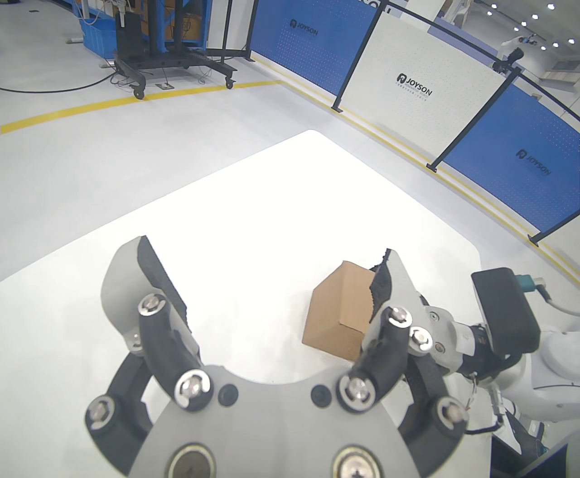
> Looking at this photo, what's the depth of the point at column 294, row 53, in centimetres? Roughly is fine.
278 cm.
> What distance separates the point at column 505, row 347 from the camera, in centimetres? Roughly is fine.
15 cm.
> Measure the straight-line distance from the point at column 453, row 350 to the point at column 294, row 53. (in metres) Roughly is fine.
3.67 m.
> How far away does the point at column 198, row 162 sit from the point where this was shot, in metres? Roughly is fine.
1.39 m.
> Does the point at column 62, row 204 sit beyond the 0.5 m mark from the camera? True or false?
True.
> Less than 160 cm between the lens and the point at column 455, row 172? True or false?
False.
